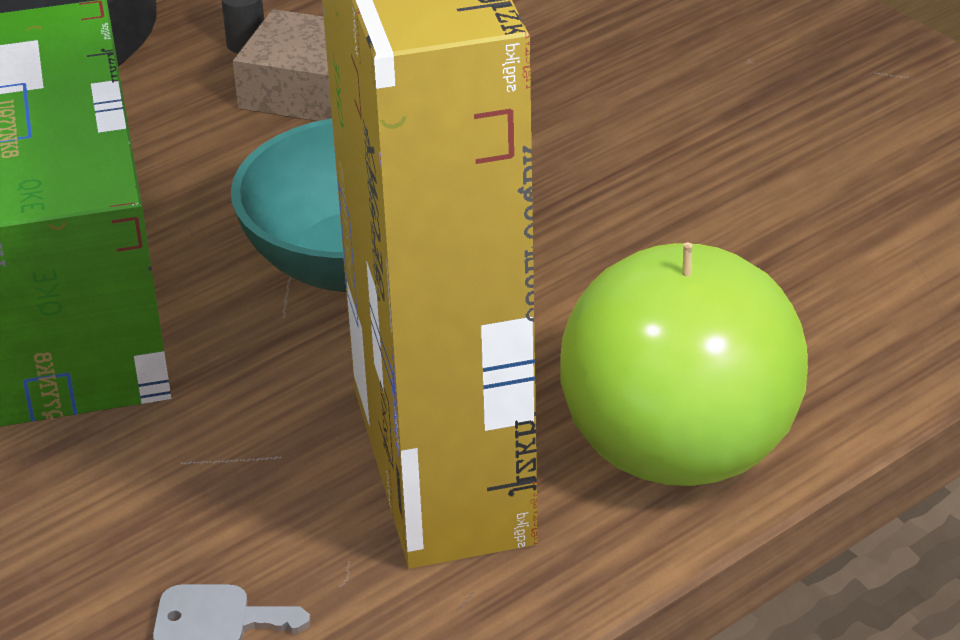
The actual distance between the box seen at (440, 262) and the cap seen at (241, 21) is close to 30.7 centimetres.
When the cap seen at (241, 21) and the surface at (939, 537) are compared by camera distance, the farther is the surface at (939, 537).
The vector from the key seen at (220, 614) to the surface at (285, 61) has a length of 26.1 centimetres.
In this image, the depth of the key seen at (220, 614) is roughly 61.1 centimetres.
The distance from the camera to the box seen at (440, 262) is 56.2 centimetres.
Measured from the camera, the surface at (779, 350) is 61.8 centimetres away.
